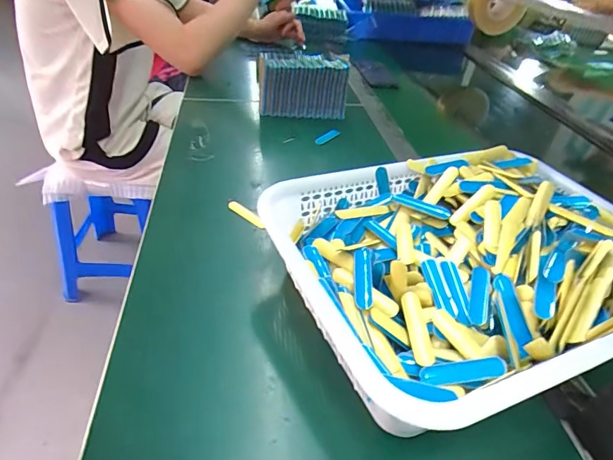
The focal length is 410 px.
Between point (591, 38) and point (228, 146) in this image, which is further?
point (591, 38)

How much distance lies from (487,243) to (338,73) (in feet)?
1.55

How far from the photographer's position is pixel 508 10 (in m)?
1.13

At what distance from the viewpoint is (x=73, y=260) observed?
3.871 ft

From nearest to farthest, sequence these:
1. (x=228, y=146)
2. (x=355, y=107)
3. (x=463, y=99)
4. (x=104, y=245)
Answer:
(x=228, y=146) → (x=355, y=107) → (x=463, y=99) → (x=104, y=245)

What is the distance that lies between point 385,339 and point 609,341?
15.4 cm

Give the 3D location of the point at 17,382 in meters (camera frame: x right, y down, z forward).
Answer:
(-0.726, 0.383, 1.066)

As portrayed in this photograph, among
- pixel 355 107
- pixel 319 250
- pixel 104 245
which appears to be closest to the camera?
pixel 319 250

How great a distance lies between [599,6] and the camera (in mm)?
1403

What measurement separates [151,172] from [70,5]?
40.7 cm

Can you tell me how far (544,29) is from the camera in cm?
165.8

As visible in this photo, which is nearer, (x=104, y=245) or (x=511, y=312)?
(x=511, y=312)

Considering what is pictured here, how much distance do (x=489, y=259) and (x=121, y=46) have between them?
2.985ft

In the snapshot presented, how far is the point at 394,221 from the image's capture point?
419 millimetres

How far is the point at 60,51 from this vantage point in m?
0.86

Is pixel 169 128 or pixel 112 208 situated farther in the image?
pixel 112 208

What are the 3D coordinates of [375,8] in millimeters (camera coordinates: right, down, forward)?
(215, -686, 1272)

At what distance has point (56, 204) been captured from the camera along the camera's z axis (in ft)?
3.44

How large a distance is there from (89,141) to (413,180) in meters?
0.80

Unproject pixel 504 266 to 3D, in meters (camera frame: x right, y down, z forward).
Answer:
(0.169, 0.031, 0.350)

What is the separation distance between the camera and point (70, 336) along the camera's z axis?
1153mm

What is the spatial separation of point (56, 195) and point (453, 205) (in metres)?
0.97

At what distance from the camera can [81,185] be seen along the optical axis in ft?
3.50
